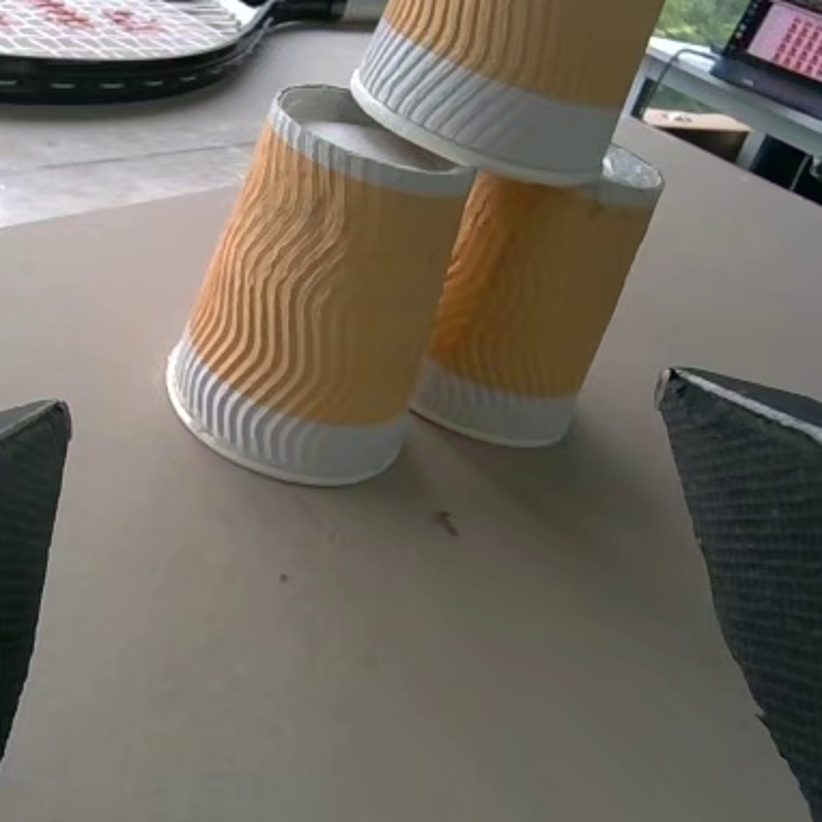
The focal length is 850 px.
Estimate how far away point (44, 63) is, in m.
0.36
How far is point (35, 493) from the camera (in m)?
0.09
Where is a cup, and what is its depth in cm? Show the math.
Pixel: (295, 360)
Endpoints: (217, 247), (426, 332)
Size in the image = √((426 - 217)² + (332 - 247)²) = 226 px
True size ≈ 5.7 cm
Distance from the camera = focal length × true size / size in the image = 850 × 5.7 / 226 = 21.4 cm
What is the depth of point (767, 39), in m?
1.42
